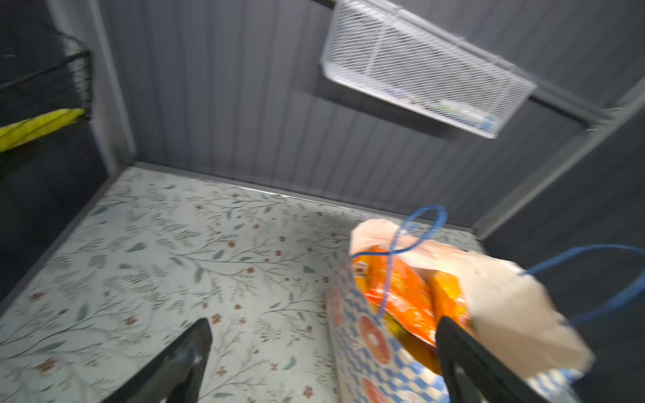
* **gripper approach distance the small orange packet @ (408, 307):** 14 centimetres
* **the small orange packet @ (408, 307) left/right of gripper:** Right
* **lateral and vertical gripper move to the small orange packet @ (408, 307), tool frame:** 11 centimetres to the right / 16 centimetres down
